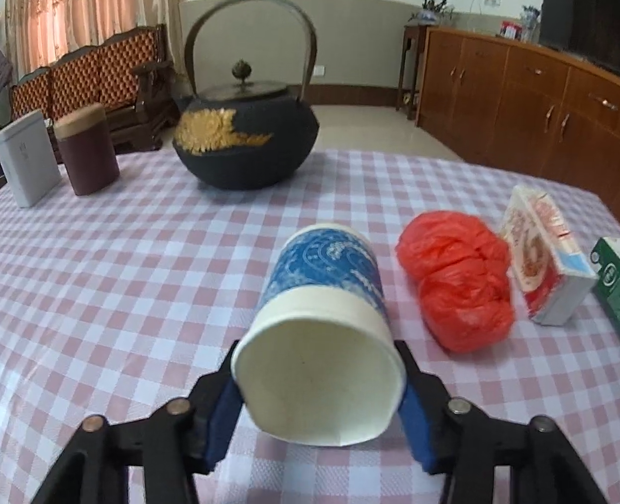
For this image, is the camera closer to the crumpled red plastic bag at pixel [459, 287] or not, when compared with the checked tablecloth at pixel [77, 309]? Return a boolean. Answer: True
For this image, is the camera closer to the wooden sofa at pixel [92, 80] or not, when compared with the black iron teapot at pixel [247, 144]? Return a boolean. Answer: False
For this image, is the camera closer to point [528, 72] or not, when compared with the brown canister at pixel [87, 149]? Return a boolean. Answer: False
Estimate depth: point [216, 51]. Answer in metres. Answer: Approximately 1.849 metres.
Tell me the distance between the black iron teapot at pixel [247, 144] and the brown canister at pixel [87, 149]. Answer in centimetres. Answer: Approximately 21.3 centimetres.
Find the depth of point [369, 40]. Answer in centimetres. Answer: Approximately 193.5 centimetres.
